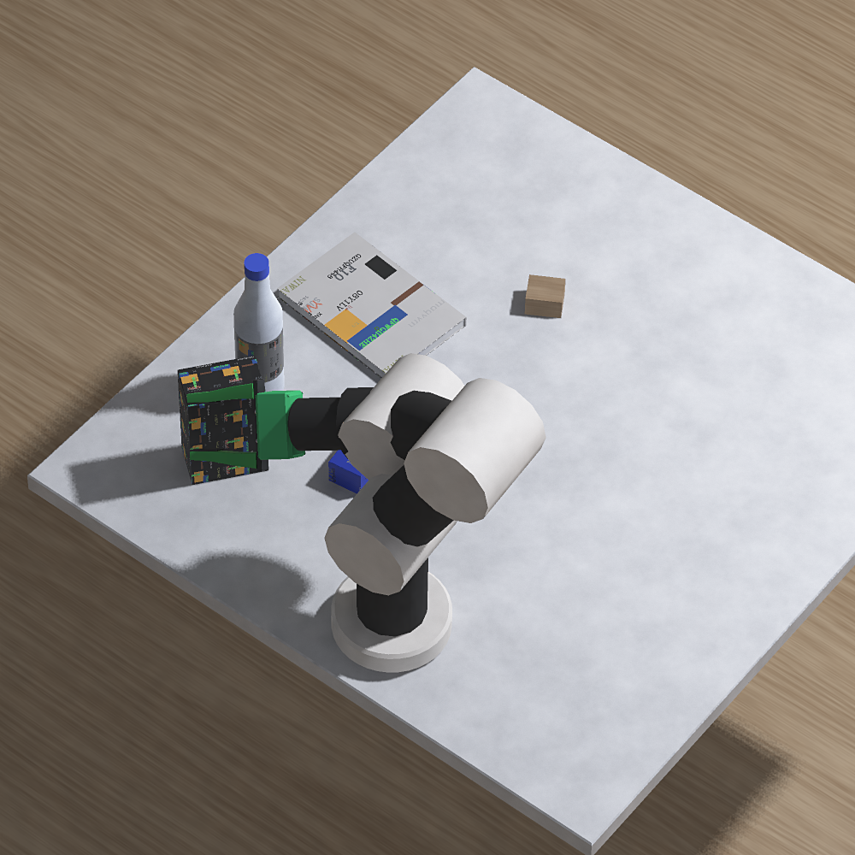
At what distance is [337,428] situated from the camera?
448.8 cm

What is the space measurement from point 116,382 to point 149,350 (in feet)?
0.255

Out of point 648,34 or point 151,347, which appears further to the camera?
point 648,34

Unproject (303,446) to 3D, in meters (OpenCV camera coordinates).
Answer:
(-0.144, 0.022, 4.531)

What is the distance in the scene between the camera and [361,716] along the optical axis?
17.995 ft

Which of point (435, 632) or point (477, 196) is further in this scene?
point (477, 196)

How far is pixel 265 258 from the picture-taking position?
15.430ft

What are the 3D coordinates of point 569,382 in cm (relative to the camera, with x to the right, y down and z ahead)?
(17.8, -5.6, 488.8)

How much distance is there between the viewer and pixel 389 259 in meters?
4.990

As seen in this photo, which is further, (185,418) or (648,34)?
(648,34)

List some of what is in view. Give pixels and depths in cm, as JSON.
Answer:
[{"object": "box", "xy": [219, 418], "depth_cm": 469.0}, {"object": "bottle", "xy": [260, 323], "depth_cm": 474.7}]

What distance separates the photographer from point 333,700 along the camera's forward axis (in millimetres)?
5501

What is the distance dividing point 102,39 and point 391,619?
6.572 feet

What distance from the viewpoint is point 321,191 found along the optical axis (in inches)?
240.63

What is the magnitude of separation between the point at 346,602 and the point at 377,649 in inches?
3.06

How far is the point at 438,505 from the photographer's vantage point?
4299mm

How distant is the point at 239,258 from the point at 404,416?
1.664 m

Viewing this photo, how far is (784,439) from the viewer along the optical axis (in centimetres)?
483.4
